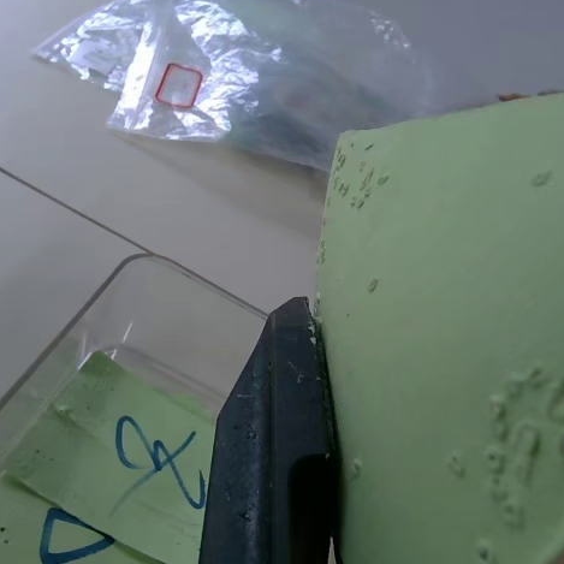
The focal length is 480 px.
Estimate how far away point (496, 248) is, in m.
0.052
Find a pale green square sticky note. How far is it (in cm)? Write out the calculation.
Pixel: (117, 452)
Endpoints: (94, 525), (168, 394)
Size in the image = √((168 - 94)² + (525 - 394)²) = 150 px
True size ≈ 4.9 cm
Depth = focal length × true size / size in the image = 480 × 4.9 / 150 = 15.7 cm
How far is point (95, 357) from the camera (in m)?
0.174
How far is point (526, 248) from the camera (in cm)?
4.8
